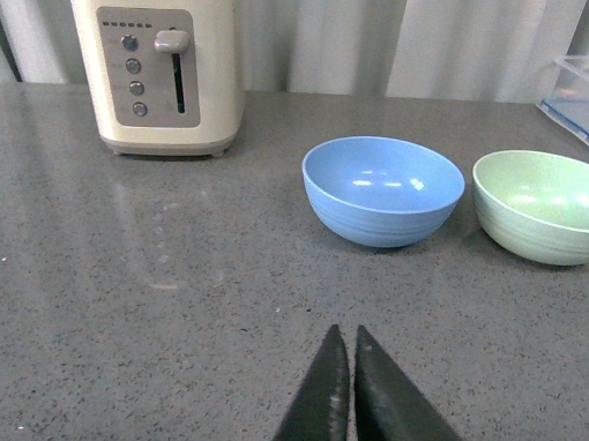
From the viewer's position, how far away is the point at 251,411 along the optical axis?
0.25 metres

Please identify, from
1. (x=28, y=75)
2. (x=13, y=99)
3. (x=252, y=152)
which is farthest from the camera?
(x=28, y=75)

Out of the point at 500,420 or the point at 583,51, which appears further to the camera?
the point at 583,51

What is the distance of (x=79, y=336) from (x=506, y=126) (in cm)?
60.5

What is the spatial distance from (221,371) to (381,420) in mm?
216

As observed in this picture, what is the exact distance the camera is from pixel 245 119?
0.63m

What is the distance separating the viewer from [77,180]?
0.47m

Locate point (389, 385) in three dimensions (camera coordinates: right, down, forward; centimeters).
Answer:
(1.6, 2.8, 7.7)

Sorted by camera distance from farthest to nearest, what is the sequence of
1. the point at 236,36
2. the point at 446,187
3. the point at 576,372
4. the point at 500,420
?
the point at 236,36 > the point at 446,187 > the point at 576,372 > the point at 500,420

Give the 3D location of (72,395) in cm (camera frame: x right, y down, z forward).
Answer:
(-12.6, 9.9, 25.5)

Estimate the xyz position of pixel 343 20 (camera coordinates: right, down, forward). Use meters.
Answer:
(0.070, -0.285, 0.670)

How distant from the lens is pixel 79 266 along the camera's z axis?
1.159 ft

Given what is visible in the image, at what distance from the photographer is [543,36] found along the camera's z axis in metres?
0.68

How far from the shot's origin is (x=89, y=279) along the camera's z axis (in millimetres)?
340

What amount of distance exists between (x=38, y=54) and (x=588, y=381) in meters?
0.78

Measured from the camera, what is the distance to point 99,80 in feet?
1.48

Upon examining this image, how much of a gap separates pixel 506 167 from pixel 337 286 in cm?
20.8

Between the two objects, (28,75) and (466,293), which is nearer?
(466,293)

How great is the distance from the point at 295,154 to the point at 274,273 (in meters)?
0.22

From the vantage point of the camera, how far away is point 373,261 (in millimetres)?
370

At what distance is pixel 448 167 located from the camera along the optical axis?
0.40m

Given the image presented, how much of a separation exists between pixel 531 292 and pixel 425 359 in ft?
0.39

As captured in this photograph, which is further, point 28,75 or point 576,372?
point 28,75
